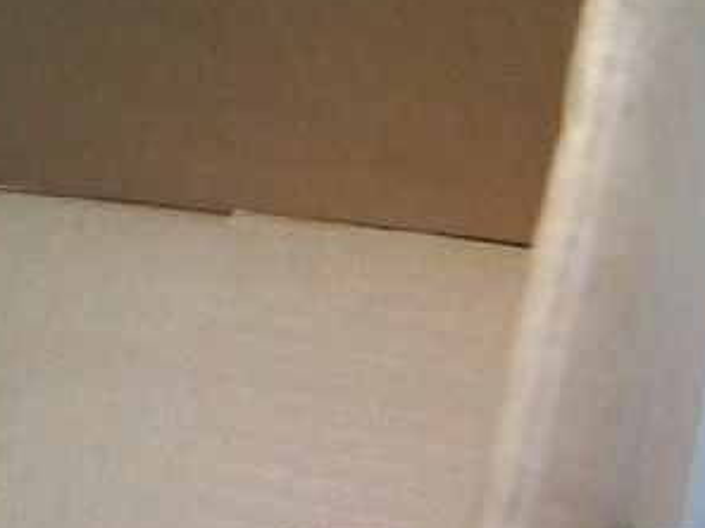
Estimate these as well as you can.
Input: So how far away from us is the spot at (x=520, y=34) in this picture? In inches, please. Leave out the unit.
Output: 9.2
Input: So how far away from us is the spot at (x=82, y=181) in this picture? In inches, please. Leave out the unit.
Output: 13.1
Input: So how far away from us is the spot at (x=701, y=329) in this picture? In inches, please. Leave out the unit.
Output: 8.1
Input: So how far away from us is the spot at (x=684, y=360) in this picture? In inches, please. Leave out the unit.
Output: 7.0
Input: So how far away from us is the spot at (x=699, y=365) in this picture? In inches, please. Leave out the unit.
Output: 8.3
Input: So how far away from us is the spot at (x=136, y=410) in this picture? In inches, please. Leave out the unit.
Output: 13.6
